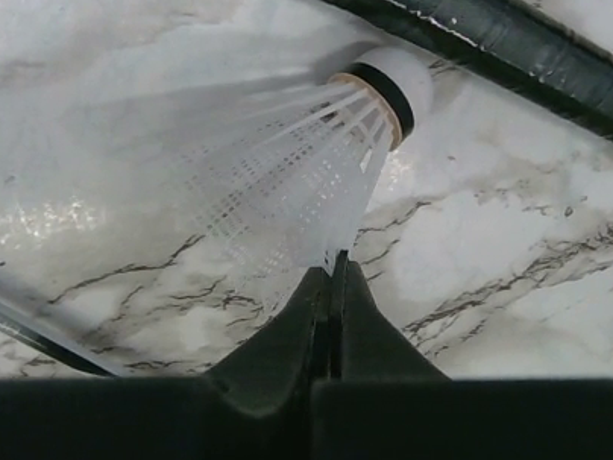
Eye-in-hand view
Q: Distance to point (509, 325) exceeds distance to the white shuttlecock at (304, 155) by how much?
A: 5.9 cm
